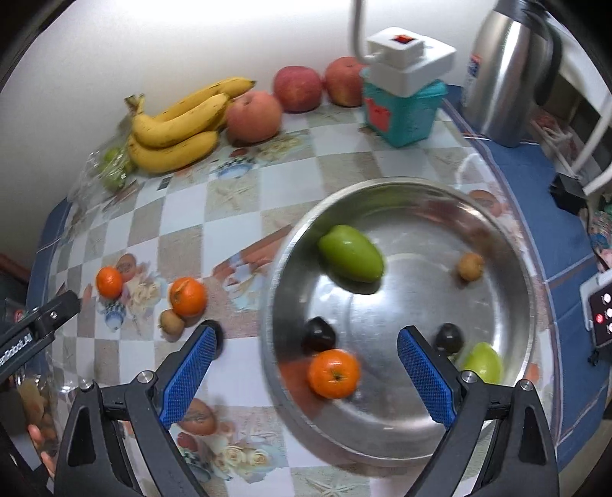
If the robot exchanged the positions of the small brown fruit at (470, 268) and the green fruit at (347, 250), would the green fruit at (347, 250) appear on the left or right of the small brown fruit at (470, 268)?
Right.
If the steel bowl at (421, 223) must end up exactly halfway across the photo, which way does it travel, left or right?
Left.
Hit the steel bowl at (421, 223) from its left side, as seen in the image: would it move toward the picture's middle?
No.
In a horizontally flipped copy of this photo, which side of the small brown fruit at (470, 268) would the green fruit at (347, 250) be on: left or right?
Right.
